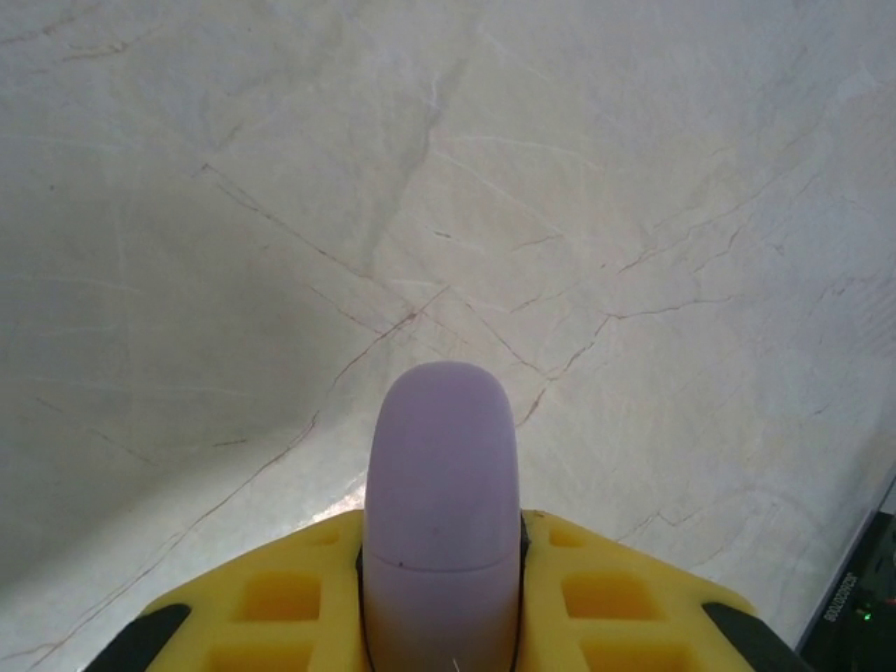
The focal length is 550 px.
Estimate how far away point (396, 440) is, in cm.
6.7
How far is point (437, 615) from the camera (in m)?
0.062
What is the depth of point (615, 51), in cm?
18.4
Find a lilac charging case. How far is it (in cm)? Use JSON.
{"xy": [441, 462], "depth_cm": 6.4}
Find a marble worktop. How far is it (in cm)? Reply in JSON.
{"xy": [630, 210], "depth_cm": 19.4}
